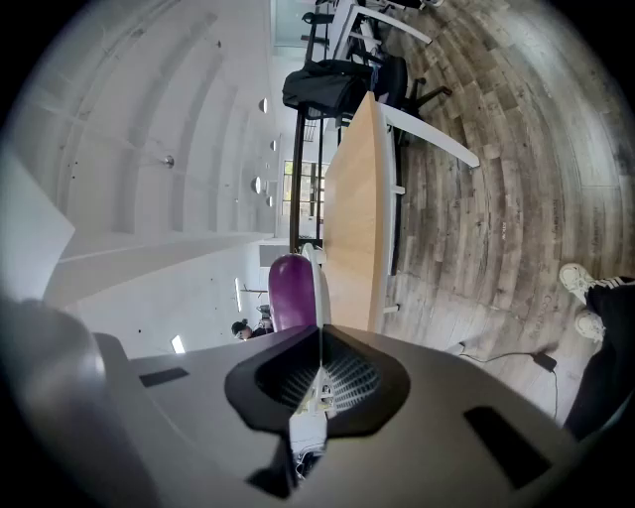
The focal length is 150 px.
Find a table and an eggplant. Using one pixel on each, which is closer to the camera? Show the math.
Table: at (356, 218), depth ≈ 51.5 cm
Eggplant: at (291, 293), depth ≈ 11.1 cm
Comparison: 11.1 < 51.5
Answer: eggplant
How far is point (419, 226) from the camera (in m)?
1.043
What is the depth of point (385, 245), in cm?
38.7
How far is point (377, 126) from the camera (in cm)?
35.7
